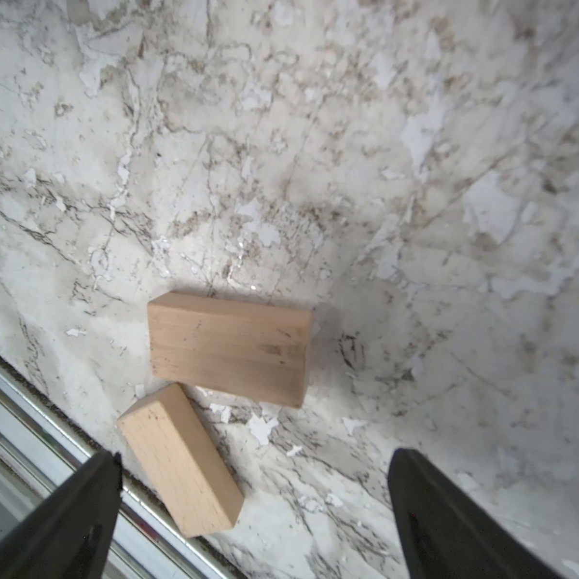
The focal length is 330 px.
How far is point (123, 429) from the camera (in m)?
0.139
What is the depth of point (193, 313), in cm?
11.3
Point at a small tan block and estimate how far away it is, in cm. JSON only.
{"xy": [162, 429], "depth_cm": 13.1}
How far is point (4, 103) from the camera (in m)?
0.136
